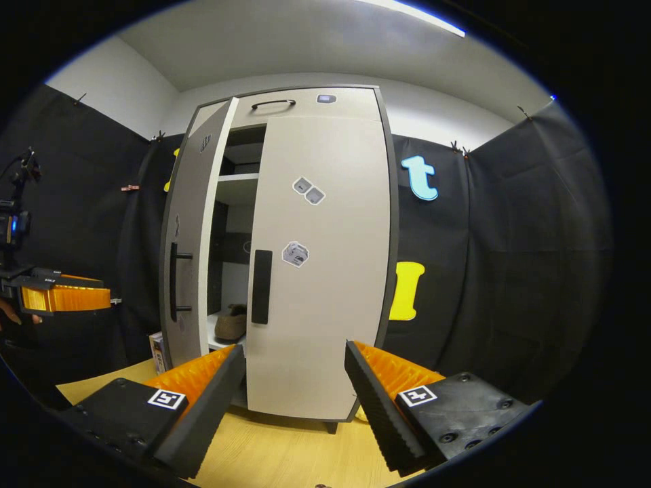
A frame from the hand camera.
**Can you tell me whether the surface at (338,284) or the surface at (220,196) is closer to the camera? Answer in JSON.**
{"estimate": "surface at (338,284)"}

**The surface at (293,394) from the surface at (325,107), distance (mm)? Answer in JSON.**
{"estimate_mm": 754}

**For this image, is the camera closer to the surface at (438,140) or not, when compared with the surface at (293,394)? Answer in JSON.**
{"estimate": false}

